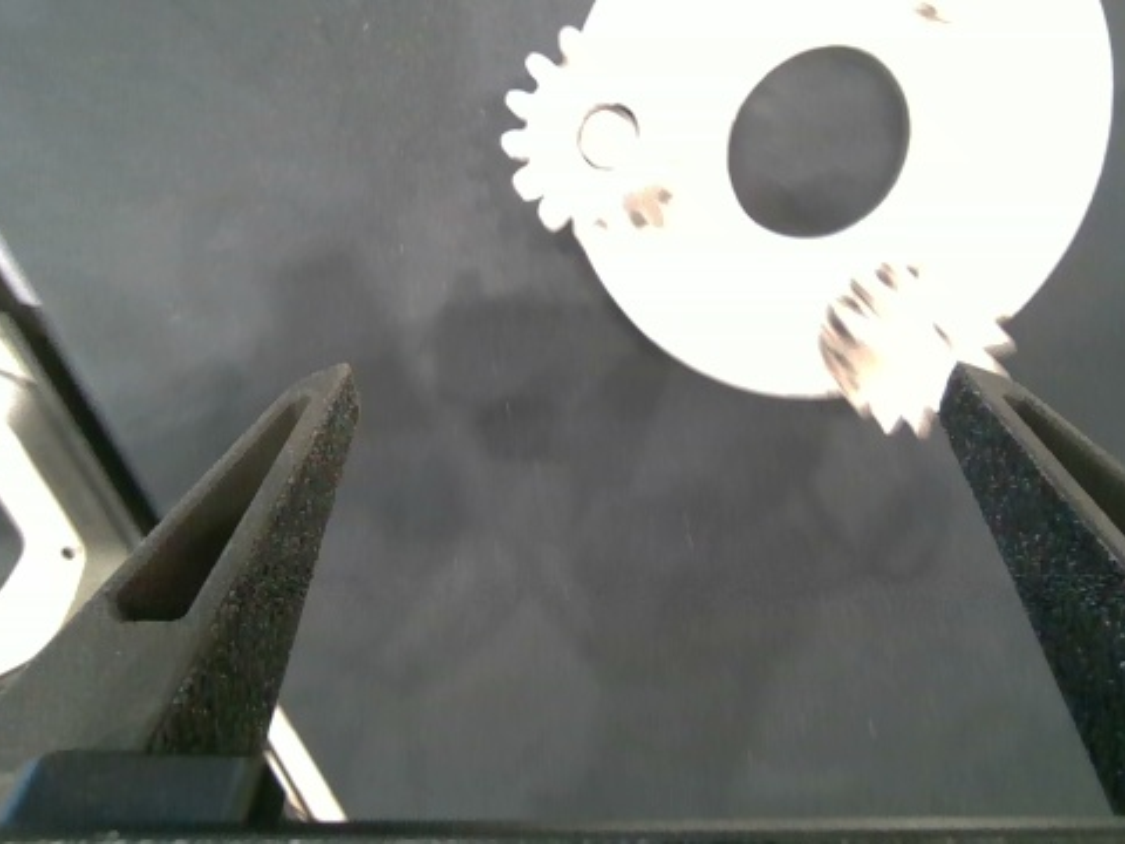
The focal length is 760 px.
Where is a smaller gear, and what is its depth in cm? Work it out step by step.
Position in the image: (901, 331)
Endpoints: (844, 395), (957, 300)
Size in pixels = sqrt((957 - 844)^2 + (395 - 300)^2) = 148 px
Real size: about 3.8 cm
Depth = focal length * real size / size in pixels = 760 * 3.8 / 148 = 19.5 cm
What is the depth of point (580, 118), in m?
0.21
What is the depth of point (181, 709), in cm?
6.9
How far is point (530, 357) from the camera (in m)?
0.24
